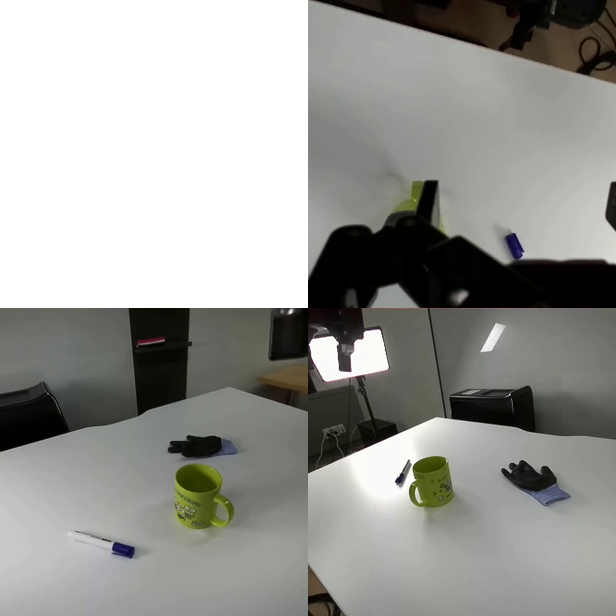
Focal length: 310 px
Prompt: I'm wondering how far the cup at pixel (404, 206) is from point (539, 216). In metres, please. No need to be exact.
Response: 0.22 metres

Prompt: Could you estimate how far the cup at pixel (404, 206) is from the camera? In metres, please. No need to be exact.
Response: 0.46 metres

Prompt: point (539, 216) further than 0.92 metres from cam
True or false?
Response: False

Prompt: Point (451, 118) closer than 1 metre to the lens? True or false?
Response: True

